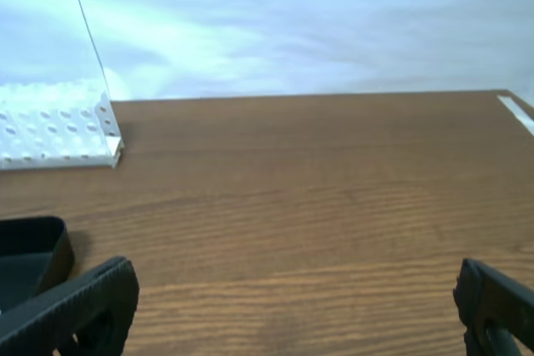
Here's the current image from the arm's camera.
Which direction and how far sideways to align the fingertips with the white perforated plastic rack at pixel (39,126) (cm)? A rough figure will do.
left: 32
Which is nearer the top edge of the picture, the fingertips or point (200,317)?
the fingertips
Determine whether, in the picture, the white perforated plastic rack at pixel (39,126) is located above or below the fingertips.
above
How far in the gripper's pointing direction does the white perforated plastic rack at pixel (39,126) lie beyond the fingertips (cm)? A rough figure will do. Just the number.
26
